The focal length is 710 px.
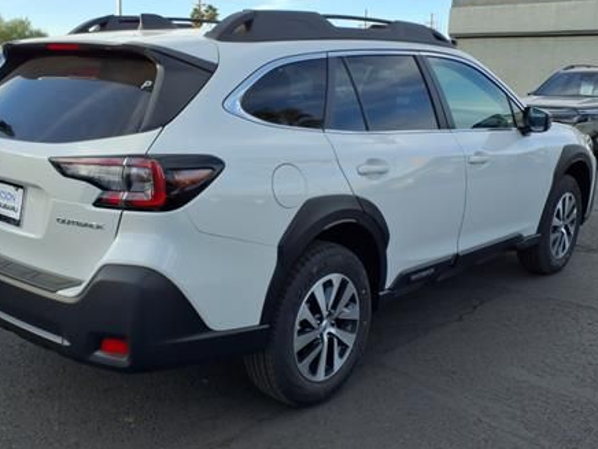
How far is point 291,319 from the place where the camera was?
124 inches

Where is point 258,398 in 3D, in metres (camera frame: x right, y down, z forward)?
(-0.20, 0.86, 3.52)

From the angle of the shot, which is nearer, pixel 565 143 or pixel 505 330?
pixel 505 330

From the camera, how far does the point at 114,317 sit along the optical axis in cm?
263

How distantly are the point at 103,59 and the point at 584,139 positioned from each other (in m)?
4.33

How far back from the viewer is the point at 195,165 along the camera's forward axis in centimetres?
270

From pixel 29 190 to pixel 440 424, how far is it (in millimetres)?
2103

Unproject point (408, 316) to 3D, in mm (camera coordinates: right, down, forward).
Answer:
(705, 596, 4703)

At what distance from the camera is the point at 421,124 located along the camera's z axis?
4.00m

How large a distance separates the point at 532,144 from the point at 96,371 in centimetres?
324

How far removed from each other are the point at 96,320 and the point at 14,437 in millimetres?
876

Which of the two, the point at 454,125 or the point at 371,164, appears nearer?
the point at 371,164

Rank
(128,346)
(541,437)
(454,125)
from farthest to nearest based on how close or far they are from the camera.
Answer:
1. (454,125)
2. (541,437)
3. (128,346)

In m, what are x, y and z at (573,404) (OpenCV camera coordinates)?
(1.33, 0.87, 3.56)

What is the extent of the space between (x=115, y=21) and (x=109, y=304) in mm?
1882

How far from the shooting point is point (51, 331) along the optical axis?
2.80m

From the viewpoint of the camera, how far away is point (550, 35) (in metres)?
27.4

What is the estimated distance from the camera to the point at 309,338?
3.31 m

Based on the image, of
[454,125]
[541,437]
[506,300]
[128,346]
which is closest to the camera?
[128,346]

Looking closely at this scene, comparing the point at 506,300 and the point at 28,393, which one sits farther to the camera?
the point at 506,300

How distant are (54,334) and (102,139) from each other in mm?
800

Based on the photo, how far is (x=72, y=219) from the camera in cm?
274

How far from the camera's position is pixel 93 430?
10.4 feet
